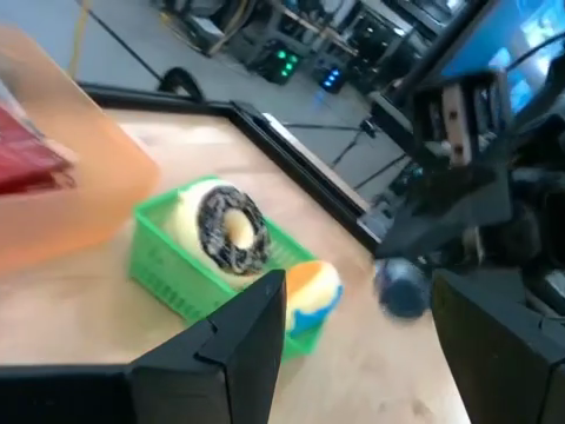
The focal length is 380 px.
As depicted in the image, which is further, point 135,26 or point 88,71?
point 135,26

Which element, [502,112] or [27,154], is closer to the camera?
[502,112]

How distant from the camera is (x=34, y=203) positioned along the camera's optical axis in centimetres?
21.9

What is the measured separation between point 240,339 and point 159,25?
4512mm

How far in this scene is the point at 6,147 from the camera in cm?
28.5

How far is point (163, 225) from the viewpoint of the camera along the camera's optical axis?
0.892 feet

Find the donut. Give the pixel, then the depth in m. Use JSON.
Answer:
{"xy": [232, 227], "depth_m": 0.284}

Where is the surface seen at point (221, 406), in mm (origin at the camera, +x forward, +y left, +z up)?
(59, 9, -30)

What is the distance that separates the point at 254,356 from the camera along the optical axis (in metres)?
0.074

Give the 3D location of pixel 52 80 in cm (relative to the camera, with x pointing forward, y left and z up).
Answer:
(32.3, 18.2, 10.5)

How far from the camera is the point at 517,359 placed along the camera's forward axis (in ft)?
0.206

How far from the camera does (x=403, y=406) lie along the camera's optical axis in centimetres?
34.9

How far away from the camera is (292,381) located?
0.300m

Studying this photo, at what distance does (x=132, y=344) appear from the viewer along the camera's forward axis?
252 mm

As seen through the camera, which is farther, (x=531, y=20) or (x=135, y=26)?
(x=135, y=26)

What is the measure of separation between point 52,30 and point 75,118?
112.13 inches

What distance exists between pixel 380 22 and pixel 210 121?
5700 mm
